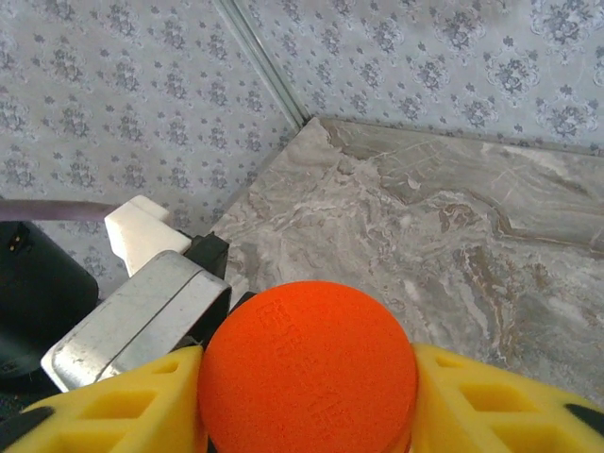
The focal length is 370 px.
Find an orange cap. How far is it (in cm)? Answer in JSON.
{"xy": [309, 370], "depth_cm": 7.6}
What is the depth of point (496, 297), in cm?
39.8
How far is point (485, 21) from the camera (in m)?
0.42
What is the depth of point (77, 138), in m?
0.61
